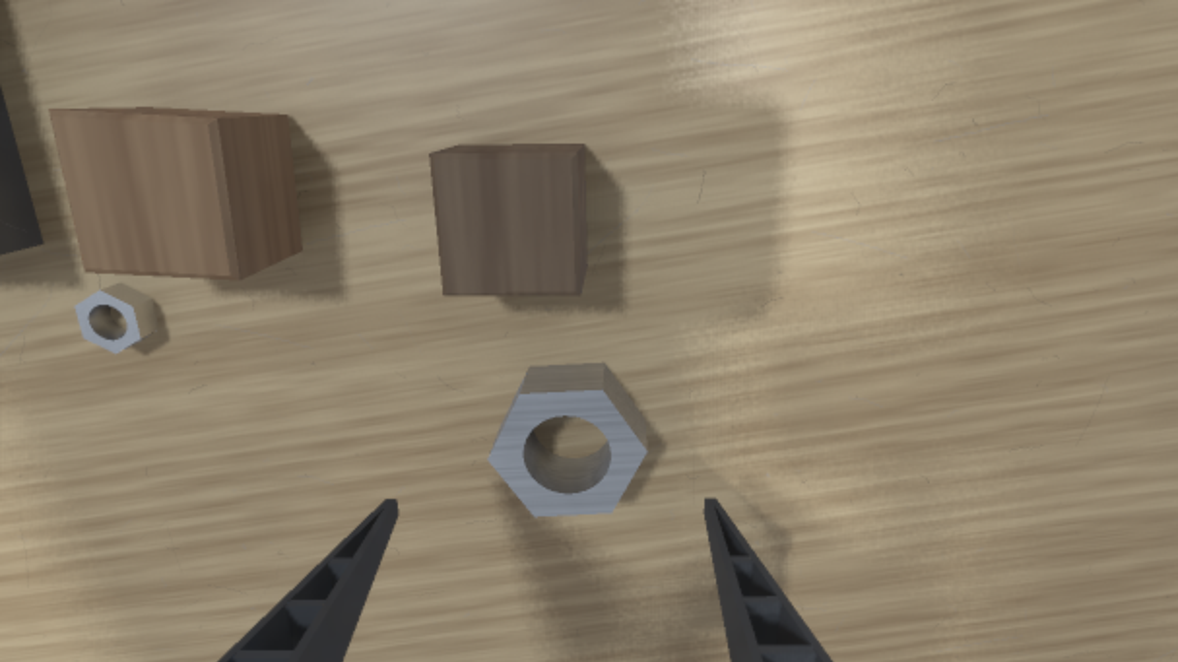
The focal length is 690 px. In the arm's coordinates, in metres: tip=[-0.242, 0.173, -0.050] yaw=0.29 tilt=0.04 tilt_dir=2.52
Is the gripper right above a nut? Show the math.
Nut: at (561, 474)
Spot straight below the gripper: (567, 416)
Offset right in the picture ≈ -0.002 m
Offset up in the picture ≈ -0.013 m
Picture right, in the arm's axes = (cos(yaw), sin(yaw)) = (cos(0.29), sin(0.29)) = (0.958, 0.286)
Picture up, in the arm's axes = (-sin(yaw), cos(yaw)) = (-0.286, 0.958)
Move = offset right × picture right + offset up × picture up = -0.002 × (0.958, 0.286) + (-0.013) × (-0.286, 0.958) = (0.002, -0.013) m
Goal = tip + move = (-0.242, 0.173) + (0.002, -0.013) = (-0.240, 0.160) m
Distance to move = √(0.002² + (-0.013)²) = 0.013 m
Lined up (within 0.02 m)? 0.013 < 0.02, so yes
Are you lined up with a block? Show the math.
Block: at (179, 191)
Spot straight below the gripper: (567, 416)
Offset right in the picture ≈ -0.081 m
Offset up in the picture ≈ 0.071 m
Picture right, in the arm's axes = (cos(yaw), sin(yaw)) = (cos(0.29), sin(0.29)) = (0.958, 0.286)
Picture up, in the arm's axes = (-sin(yaw), cos(yaw)) = (-0.286, 0.958)
Move = offset right × picture right + offset up × picture up = -0.081 × (0.958, 0.286) + 0.071 × (-0.286, 0.958) = (-0.098, 0.045) m
Goal = tip + move = (-0.242, 0.173) + (-0.098, 0.045) = (-0.340, 0.218) m
Distance to move = √((-0.098)² + 0.045²) = 0.108 m
Lined up (within 0.02 m)? 0.108 ≥ 0.02, so no
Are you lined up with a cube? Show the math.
Cube: at (511, 220)
Spot straight below the gripper: (567, 416)
Offset right in the picture ≈ -0.009 m
Offset up in the picture ≈ 0.065 m
Picture right, in the arm's axes = (cos(yaw), sin(yaw)) = (cos(0.29), sin(0.29)) = (0.958, 0.286)
Picture up, in the arm's axes = (-sin(yaw), cos(yaw)) = (-0.286, 0.958)
Move = offset right × picture right + offset up × picture up = -0.009 × (0.958, 0.286) + 0.065 × (-0.286, 0.958) = (-0.027, 0.060) m
Goal = tip + move = (-0.242, 0.173) + (-0.027, 0.060) = (-0.269, 0.233) m
Distance to move = √((-0.027)² + 0.060²) = 0.066 m
Lined up (within 0.02 m)? 0.066 ≥ 0.02, so no
